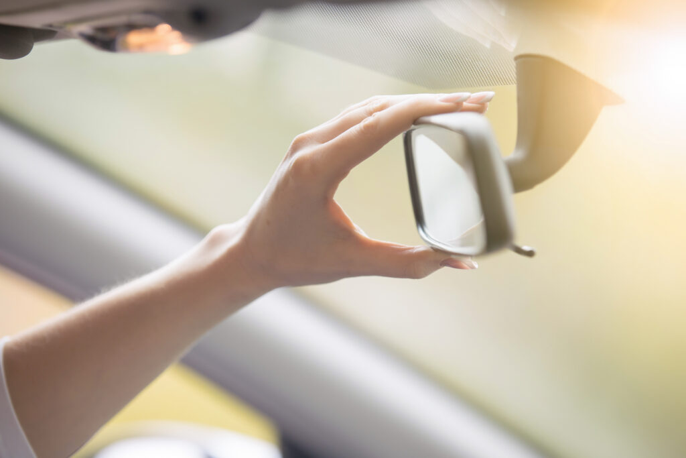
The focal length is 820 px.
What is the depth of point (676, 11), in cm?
44.3
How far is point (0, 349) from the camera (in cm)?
52.1
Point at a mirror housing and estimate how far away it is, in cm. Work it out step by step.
Position in the image: (483, 176)
Edges: (447, 114), (494, 250)
Apparent size = sqrt((494 - 447)^2 + (250 - 114)^2) = 144 px
Actual size: about 6.5 cm
Distance from the camera = focal length * actual size / apparent size = 820 * 6.5 / 144 = 37.0 cm
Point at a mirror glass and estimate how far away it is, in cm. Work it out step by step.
Position in the image: (447, 190)
Edges: (429, 125), (465, 253)
Apparent size = sqrt((465 - 429)^2 + (253 - 125)^2) = 133 px
Actual size: about 7.2 cm
Distance from the camera = focal length * actual size / apparent size = 820 * 7.2 / 133 = 44.4 cm
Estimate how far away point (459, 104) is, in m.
0.413
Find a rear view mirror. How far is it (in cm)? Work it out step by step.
Position in the image: (459, 184)
Edges: (437, 115), (481, 253)
Apparent size = sqrt((481 - 437)^2 + (253 - 115)^2) = 145 px
Actual size: about 7.5 cm
Distance from the camera = focal length * actual size / apparent size = 820 * 7.5 / 145 = 42.4 cm
